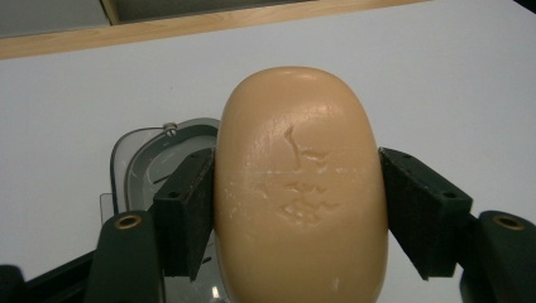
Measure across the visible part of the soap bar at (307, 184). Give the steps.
Actual size ~ 5.3 cm
Edge pixels: (215, 184), (382, 184)
Size in the image = 382 - 215 = 167 px
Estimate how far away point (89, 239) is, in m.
0.194
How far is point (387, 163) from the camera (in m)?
0.090
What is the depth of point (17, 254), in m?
0.184
